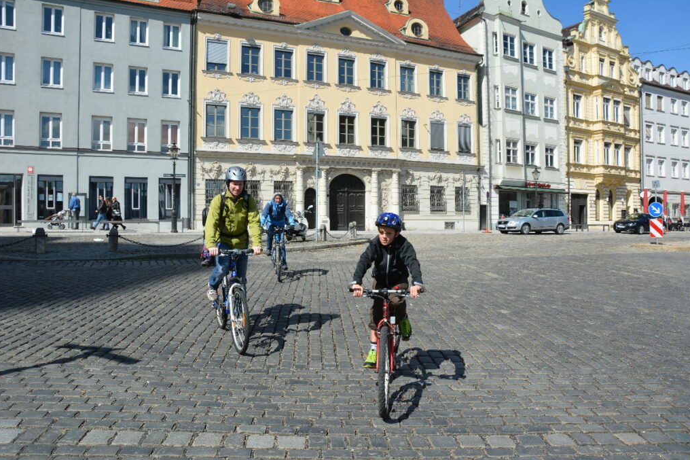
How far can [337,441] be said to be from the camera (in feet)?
10.4

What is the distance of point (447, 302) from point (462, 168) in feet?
100

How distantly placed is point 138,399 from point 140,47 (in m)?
30.0

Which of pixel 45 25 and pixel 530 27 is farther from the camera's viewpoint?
pixel 530 27

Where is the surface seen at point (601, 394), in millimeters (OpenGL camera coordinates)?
(1975, -1266, -4009)

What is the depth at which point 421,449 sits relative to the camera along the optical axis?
10.2ft

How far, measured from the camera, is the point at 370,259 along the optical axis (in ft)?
13.6

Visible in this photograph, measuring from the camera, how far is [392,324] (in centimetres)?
396

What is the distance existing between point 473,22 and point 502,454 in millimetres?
41049

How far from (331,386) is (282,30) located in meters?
31.1

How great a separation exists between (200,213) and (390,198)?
12.3 metres

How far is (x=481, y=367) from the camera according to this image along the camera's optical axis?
469cm

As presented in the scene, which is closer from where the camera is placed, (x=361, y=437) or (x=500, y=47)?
(x=361, y=437)

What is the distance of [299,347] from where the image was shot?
5365 mm

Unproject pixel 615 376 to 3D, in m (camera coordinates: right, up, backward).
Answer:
(2.31, -1.25, -4.45)

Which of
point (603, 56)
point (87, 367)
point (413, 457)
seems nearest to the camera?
point (413, 457)

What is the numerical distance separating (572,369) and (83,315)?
5.84m

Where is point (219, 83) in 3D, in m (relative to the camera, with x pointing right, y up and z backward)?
(-7.43, 8.70, -30.86)

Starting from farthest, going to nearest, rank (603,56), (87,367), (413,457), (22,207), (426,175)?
(603,56)
(426,175)
(22,207)
(87,367)
(413,457)

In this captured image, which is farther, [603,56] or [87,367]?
[603,56]

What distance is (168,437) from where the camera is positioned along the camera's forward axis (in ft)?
10.5

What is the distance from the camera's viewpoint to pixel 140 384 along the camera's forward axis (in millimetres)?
4176

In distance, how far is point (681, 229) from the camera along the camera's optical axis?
145ft
